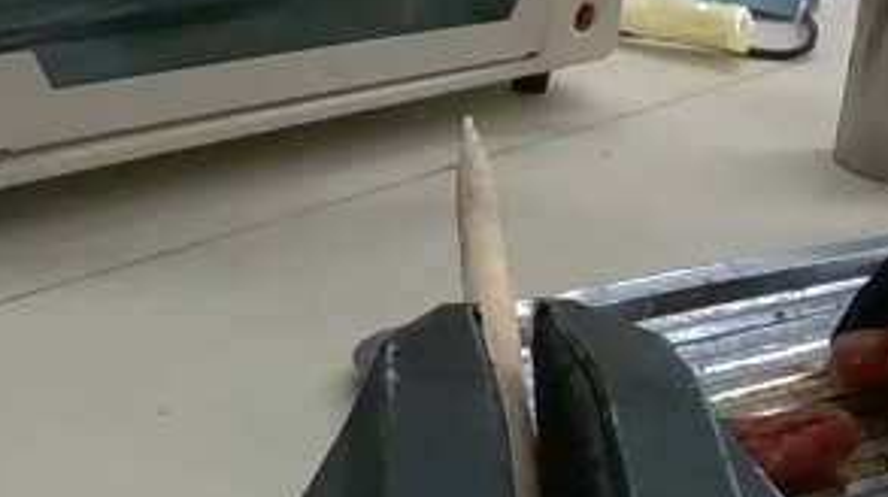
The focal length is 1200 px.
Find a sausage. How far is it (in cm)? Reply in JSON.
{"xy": [798, 446], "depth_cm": 29.1}
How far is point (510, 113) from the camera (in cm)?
55.6
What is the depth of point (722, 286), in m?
0.382
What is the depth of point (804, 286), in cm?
39.8
